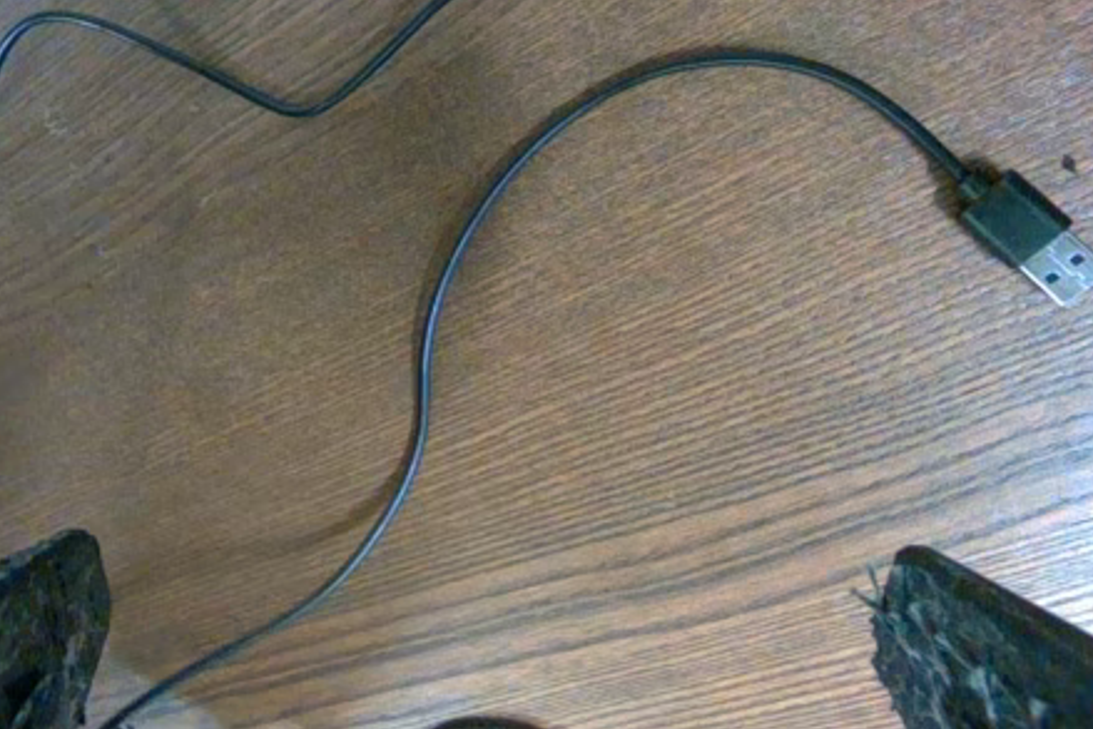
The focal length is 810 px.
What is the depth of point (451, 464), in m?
0.233
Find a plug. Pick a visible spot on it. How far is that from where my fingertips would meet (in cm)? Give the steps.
Where the fingertips would meet: pixel (499, 581), depth ≈ 9.5 cm
Plug: pixel (1014, 220), depth ≈ 17.4 cm
Forward = object depth - fingertip depth = 17.4 - 9.5 = 7.9 cm
Right of the fingertips ≈ 11.1 cm
Down from the fingertips ≈ -4.9 cm
Straight-line distance = sqrt(forward^2 + right^2 + down^2) = sqrt(7.9^2 + 11.1^2 + (-4.9)^2) = 14.5 cm
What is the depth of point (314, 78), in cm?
23.4
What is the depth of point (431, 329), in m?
0.229
